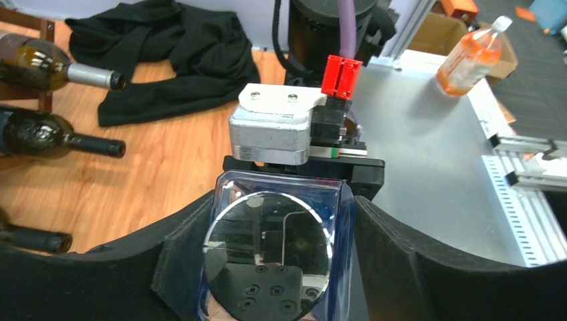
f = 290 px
Question: Which of point 250,68 and point 174,255 is the camera farther from?
Answer: Point 250,68.

Question: Point 439,81 or point 252,245: which one is nearer the camera?
Answer: Point 252,245.

Question: What's the distance from my viewpoint to point 338,234? Round it.
Answer: 13cm.

Question: Please tell me the depth of point 543,153 as seen from the camera. Round it.
Answer: 72cm.

Question: Estimate depth: point 432,96. Round it.
Answer: 78cm.

